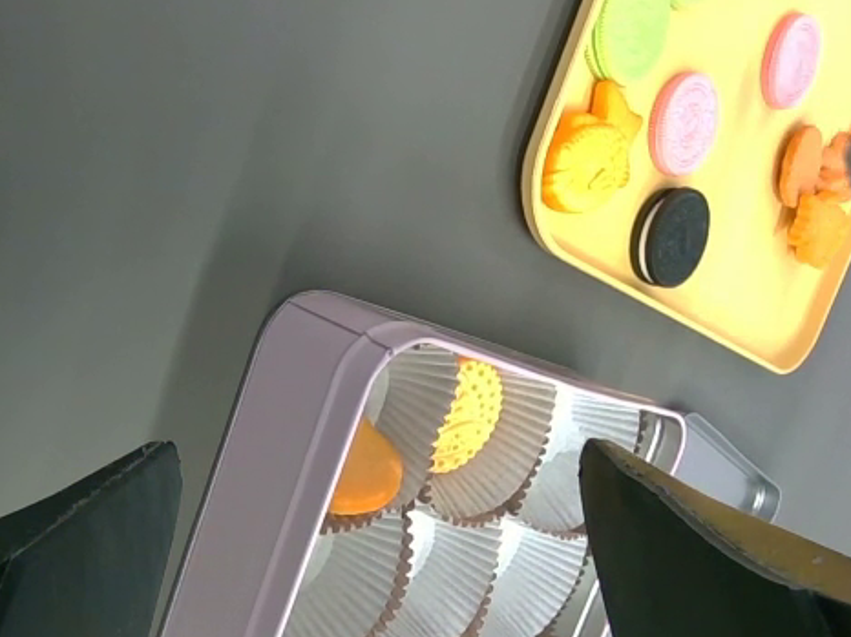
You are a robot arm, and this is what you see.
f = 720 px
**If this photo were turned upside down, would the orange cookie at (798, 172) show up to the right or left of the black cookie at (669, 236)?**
left

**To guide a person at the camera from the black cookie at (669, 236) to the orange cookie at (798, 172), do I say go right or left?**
right

